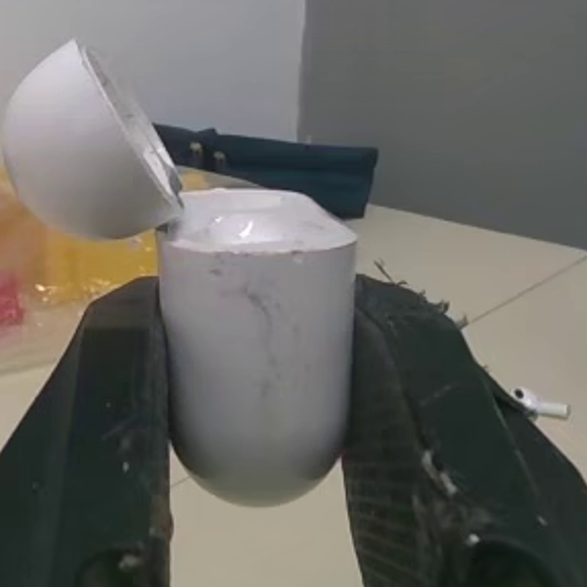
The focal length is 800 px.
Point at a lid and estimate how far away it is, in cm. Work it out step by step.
Position in the image: (88, 162)
Edges: (29, 75), (135, 234)
Span in the image = sqrt((135 - 29)^2 + (234 - 75)^2) = 191 px
Real span: about 1.9 cm
Distance from the camera = focal length * real span / span in the image = 800 * 1.9 / 191 = 8.0 cm
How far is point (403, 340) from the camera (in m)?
0.075
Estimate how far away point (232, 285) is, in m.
0.076
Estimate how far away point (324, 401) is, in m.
0.079
